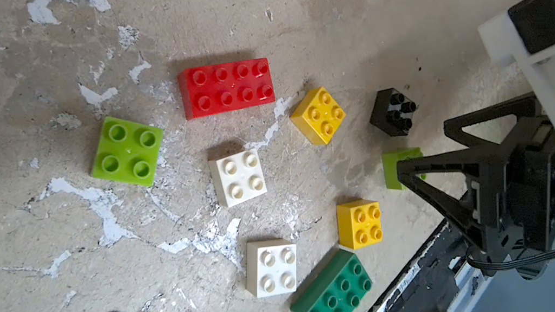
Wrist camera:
Operator: Please say whether the yellow brick at pixel (318, 115) is too wide for gripper fingers that open to 9cm. Return a boolean.
Robot: False
Operator: hey, in this photo is the lime brick at pixel (130, 142) on the left or right side of the yellow brick at pixel (318, 115)?
Robot: Left
